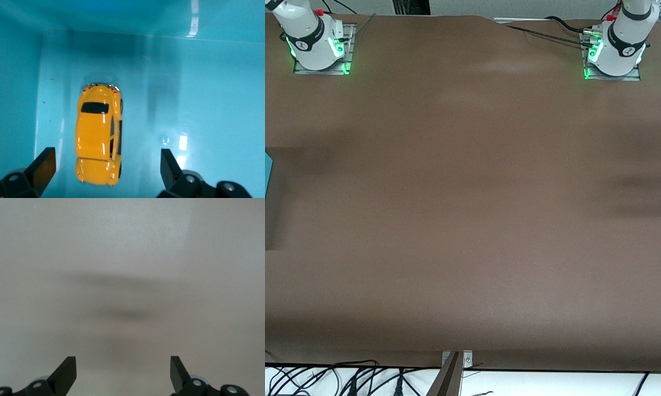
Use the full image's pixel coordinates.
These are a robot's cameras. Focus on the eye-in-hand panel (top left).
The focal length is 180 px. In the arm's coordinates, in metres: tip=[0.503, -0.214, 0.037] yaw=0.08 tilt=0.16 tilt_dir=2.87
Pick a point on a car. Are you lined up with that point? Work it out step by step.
Car: at (99, 135)
Going straight down, the gripper lands at: (109, 152)
Error right in the image: about -0.009 m
Error up in the image: about 0.016 m
Image right, in the arm's axes = (cos(yaw), sin(yaw)) = (cos(0.08), sin(0.08)) = (0.997, 0.080)
Image up, in the arm's axes = (-sin(yaw), cos(yaw)) = (-0.080, 0.997)
Move = error right * image right + error up * image up = -0.009 * (0.997, 0.080) + 0.016 * (-0.080, 0.997) = (-0.010, 0.015) m
Target = tip + move = (0.503, -0.214) + (-0.010, 0.015) = (0.493, -0.199) m
Length of the move = sqrt((-0.010)^2 + 0.015^2) = 0.018 m
Lined up (within 0.02 m)? 0.018 < 0.02, so yes
